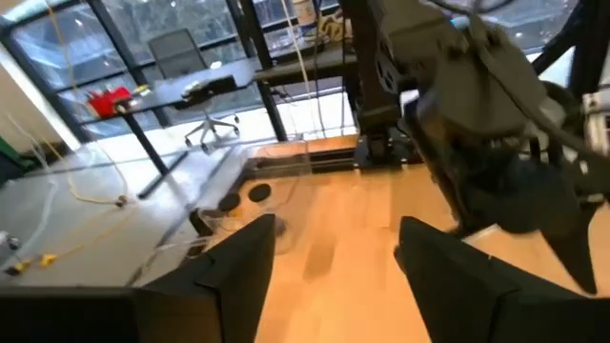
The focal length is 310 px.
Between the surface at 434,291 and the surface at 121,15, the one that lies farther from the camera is the surface at 121,15.
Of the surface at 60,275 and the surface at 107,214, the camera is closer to the surface at 60,275.
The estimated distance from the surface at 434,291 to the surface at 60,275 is 9.5 feet.
